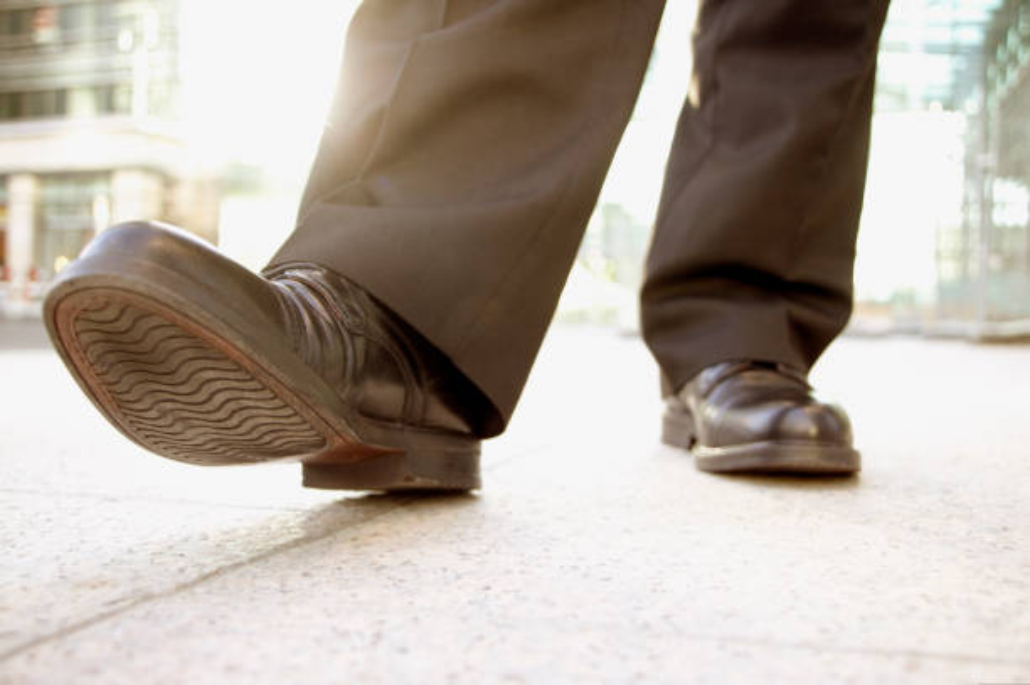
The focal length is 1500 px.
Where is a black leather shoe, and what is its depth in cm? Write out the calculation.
Pixel: (258, 366)
Opposite edges: (49, 295), (477, 443)
Span in the image = sqrt((477 - 49)^2 + (443 - 295)^2) = 453 px
True span ≈ 24.1 cm
Distance from the camera = focal length * true span / span in the image = 1500 * 24.1 / 453 = 79.8 cm
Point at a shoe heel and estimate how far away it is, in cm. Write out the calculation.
Pixel: (399, 472)
Opposite edges: (303, 477), (478, 468)
Span in the image = sqrt((478 - 303)^2 + (477 - 468)^2) = 175 px
True span ≈ 10.8 cm
Distance from the camera = focal length * true span / span in the image = 1500 * 10.8 / 175 = 92.6 cm
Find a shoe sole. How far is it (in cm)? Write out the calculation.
Pixel: (228, 392)
Opposite edges: (46, 315), (477, 487)
Span in the image = sqrt((477 - 46)^2 + (487 - 315)^2) = 464 px
True span ≈ 24.4 cm
Distance from the camera = focal length * true span / span in the image = 1500 * 24.4 / 464 = 78.9 cm
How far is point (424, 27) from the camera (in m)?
0.956
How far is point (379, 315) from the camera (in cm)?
91.9
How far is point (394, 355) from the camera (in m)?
0.920
